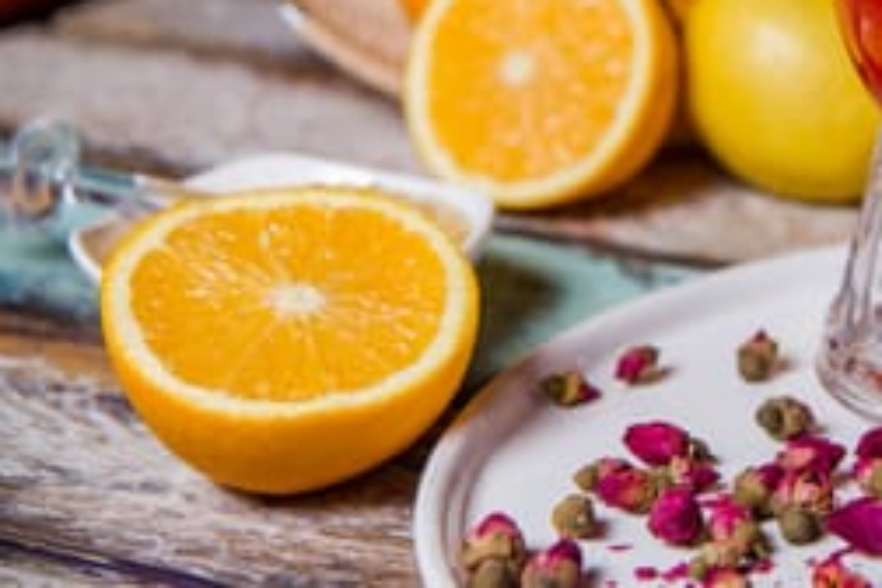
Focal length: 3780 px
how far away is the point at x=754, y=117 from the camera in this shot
91.8 cm.
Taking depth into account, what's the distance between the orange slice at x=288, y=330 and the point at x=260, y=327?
0.6 cm.
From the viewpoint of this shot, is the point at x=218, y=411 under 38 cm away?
Nope.
